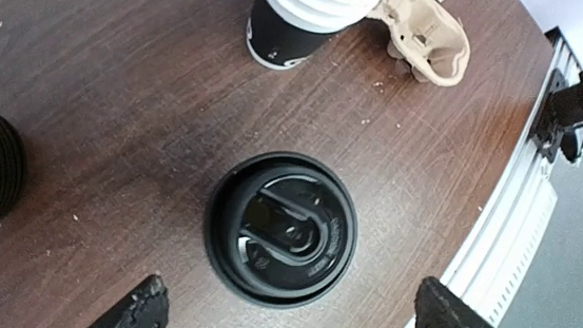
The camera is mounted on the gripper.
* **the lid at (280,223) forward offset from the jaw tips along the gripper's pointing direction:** 0.075 m
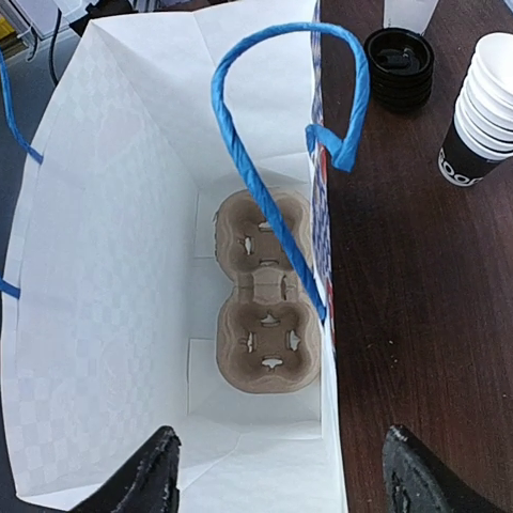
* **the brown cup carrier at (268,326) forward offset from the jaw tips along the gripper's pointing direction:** 0.270 m
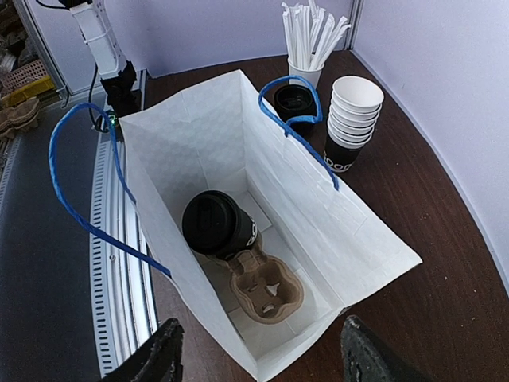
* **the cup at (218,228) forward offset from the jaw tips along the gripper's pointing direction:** 0.231 m
